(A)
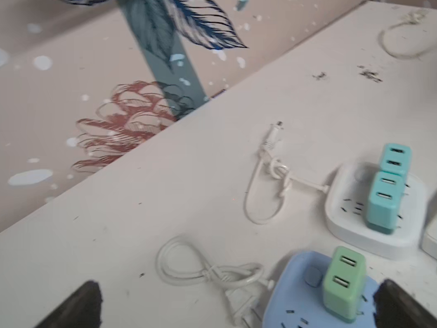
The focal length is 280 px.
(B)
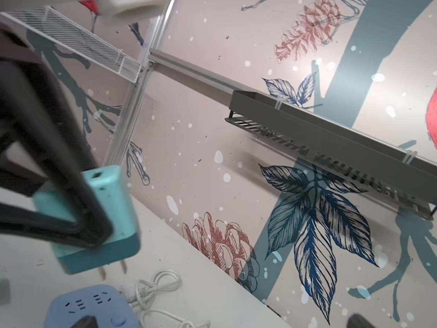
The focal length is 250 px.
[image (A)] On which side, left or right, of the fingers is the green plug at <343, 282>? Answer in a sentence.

To reach the green plug at <343, 282>, the hand has to go right.

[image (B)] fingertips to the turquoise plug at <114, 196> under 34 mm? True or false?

False.

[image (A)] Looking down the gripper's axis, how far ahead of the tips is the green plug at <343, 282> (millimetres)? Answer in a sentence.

Along the gripper's pointing direction, the green plug at <343, 282> lies ahead of the fingertips by 90 mm.

